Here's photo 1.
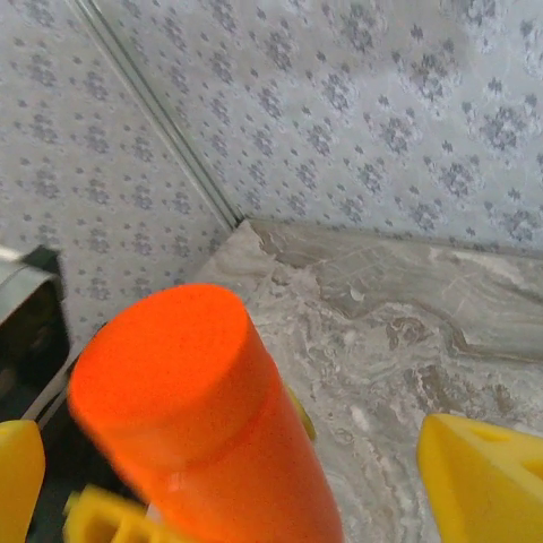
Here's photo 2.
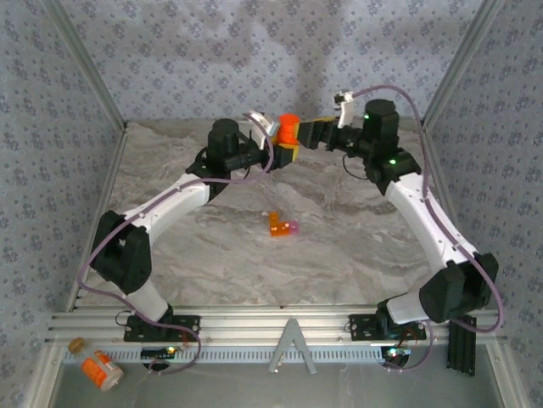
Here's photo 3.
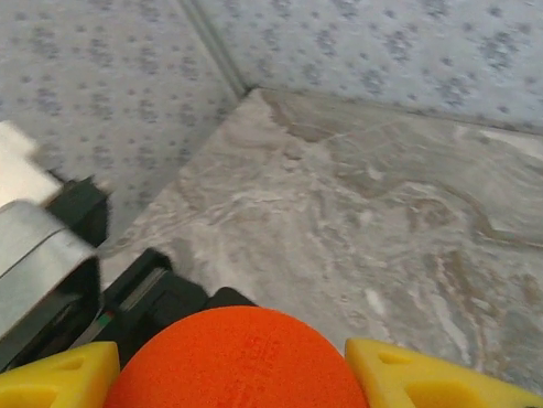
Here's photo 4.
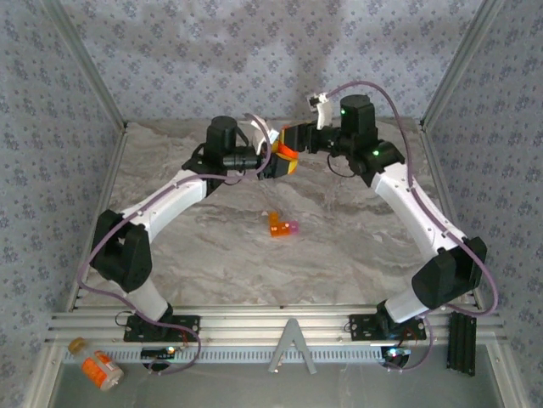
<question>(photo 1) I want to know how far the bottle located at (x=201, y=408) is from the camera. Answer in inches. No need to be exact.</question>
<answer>4 in.</answer>
